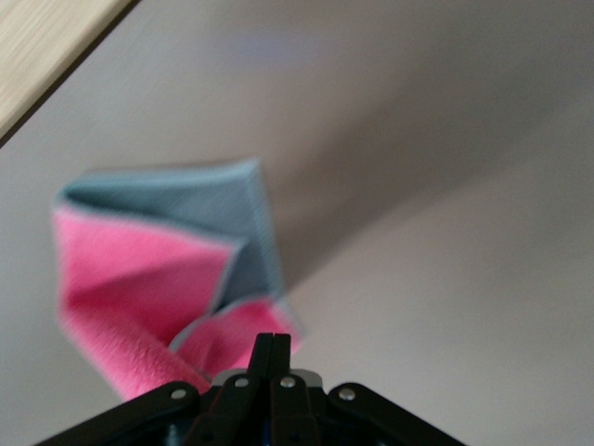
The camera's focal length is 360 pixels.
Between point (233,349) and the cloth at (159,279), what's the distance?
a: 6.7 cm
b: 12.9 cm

a

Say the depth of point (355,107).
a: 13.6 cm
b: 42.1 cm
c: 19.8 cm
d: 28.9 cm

c

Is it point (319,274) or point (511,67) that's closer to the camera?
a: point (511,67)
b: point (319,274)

a

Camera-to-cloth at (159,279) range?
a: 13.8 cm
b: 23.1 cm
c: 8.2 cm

b

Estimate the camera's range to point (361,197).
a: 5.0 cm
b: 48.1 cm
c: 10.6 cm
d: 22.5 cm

d

